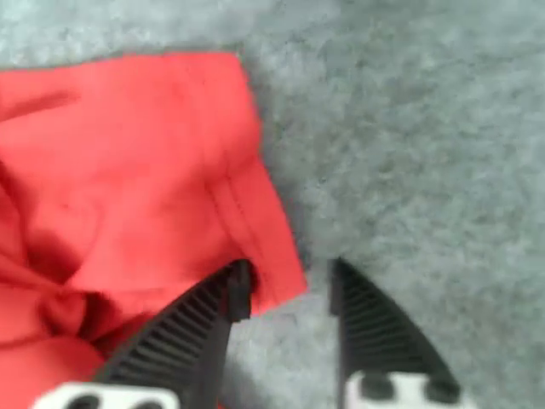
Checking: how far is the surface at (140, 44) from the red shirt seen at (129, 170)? Approx. 0.038 meters.
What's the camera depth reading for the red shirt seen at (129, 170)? Approx. 0.104 meters.
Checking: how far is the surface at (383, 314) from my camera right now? Approx. 0.097 meters.
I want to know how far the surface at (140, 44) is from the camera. Approx. 0.111 meters.
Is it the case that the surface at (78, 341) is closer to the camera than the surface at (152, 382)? Nope.
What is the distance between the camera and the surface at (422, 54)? Approx. 0.105 meters.
